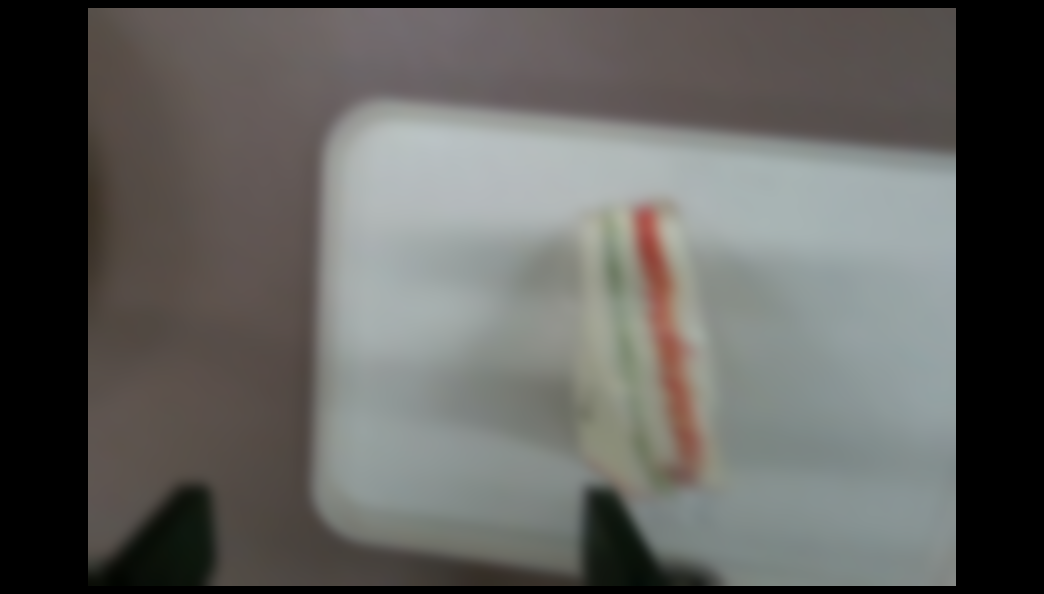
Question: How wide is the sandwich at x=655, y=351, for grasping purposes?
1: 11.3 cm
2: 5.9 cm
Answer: 2

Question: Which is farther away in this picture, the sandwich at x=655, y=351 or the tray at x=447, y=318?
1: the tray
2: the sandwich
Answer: 1

